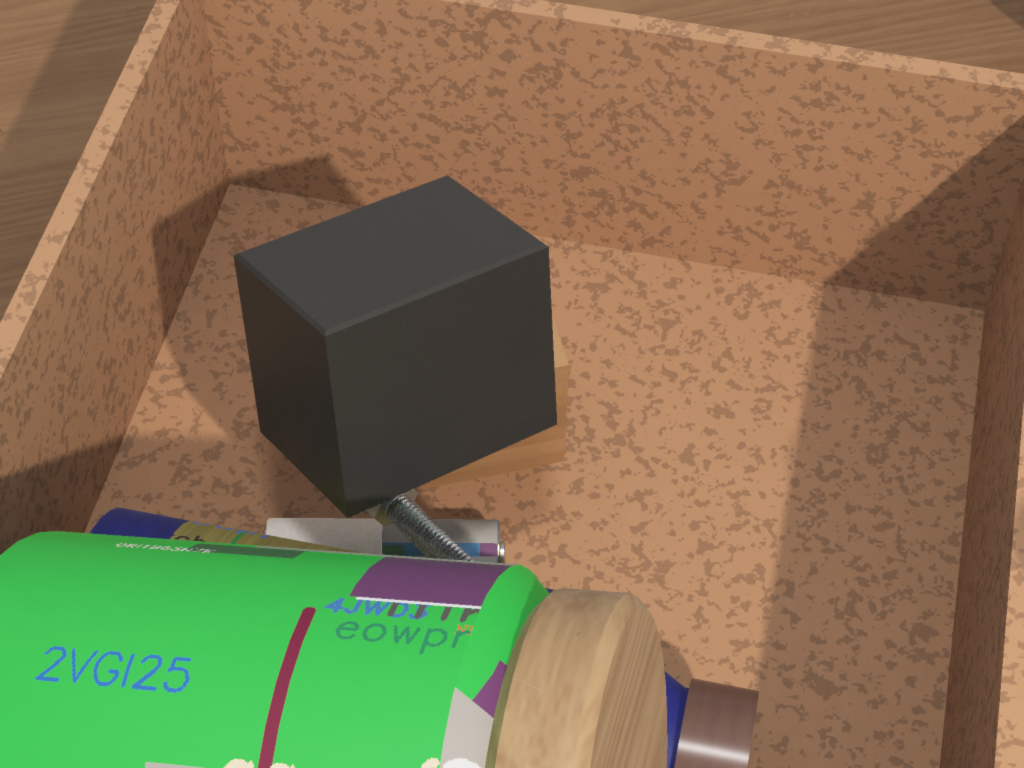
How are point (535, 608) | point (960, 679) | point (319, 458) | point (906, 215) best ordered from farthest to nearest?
1. point (906, 215)
2. point (960, 679)
3. point (319, 458)
4. point (535, 608)

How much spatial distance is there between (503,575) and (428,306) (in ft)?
0.240

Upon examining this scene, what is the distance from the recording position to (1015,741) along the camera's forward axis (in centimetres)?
34.2

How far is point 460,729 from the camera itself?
287mm

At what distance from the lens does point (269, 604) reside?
30.6 centimetres

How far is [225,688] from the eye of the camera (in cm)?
29.6

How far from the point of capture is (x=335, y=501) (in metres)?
0.385

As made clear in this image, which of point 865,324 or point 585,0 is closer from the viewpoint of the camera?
point 865,324

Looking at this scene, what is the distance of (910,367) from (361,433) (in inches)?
6.45

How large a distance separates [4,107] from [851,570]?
25.5 centimetres

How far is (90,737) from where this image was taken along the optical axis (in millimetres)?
296

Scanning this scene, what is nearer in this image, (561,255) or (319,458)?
(319,458)

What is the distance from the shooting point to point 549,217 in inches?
19.77

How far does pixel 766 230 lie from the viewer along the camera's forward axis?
0.489 m

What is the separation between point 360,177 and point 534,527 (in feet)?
0.348

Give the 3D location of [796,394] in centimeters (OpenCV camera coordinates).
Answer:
(6.6, 0.2, 47.8)

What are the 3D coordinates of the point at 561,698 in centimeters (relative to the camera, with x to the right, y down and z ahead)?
(0.7, 4.4, 28.9)

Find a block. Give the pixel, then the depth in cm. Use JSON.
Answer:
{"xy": [399, 341], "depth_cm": 37.0}
